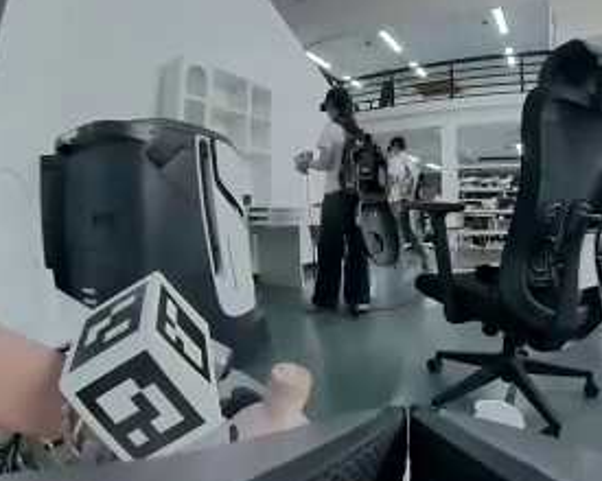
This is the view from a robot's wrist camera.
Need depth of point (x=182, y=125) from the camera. 127.7 cm
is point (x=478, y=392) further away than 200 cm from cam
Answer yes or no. No
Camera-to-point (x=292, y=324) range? 209.4 cm
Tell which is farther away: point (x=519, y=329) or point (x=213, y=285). Point (x=213, y=285)
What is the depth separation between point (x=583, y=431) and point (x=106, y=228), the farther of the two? 49.0 cm
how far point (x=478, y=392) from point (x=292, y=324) 125.5 cm
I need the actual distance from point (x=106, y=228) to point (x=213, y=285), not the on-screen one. 44.8 cm
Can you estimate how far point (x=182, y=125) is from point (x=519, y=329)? 135.4 cm
